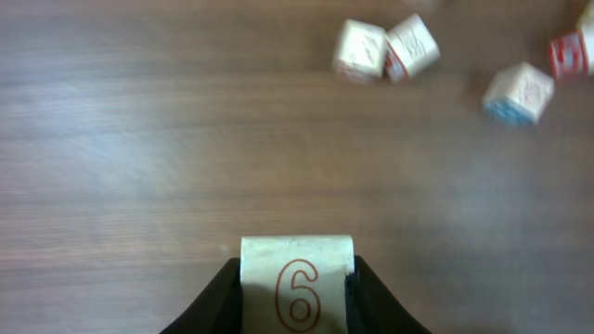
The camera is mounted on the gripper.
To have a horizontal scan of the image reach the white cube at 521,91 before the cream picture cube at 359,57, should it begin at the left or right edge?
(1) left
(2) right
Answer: (2) right
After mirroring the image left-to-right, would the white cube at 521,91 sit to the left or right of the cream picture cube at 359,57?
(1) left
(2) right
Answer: (1) left
